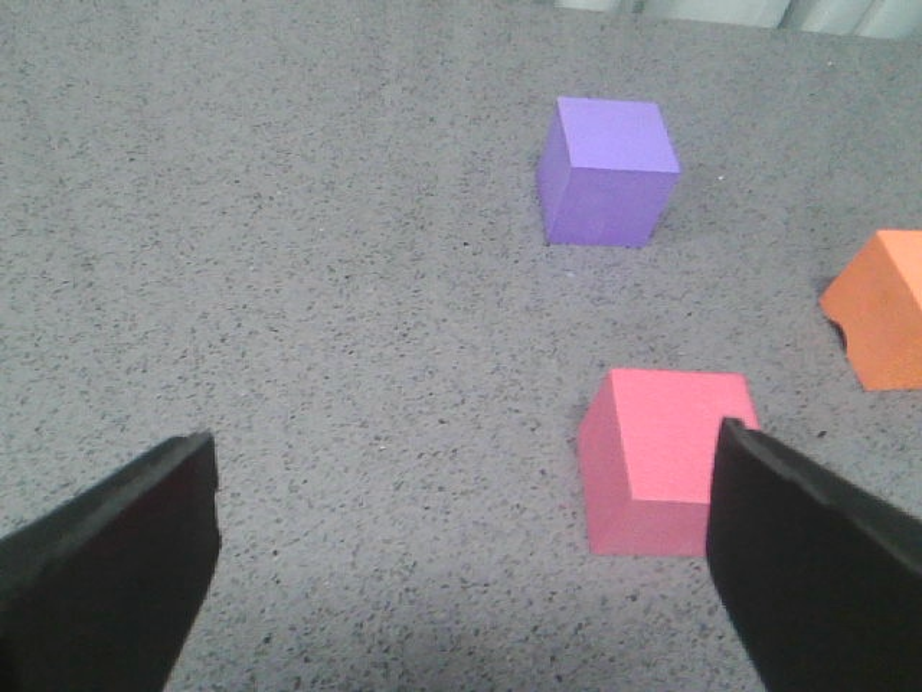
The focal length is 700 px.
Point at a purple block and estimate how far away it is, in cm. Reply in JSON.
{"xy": [610, 165], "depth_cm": 38.0}
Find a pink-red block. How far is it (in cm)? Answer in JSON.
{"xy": [651, 424], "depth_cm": 28.6}
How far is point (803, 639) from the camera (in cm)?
8.0
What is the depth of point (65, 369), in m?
0.335
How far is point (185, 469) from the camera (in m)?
0.089
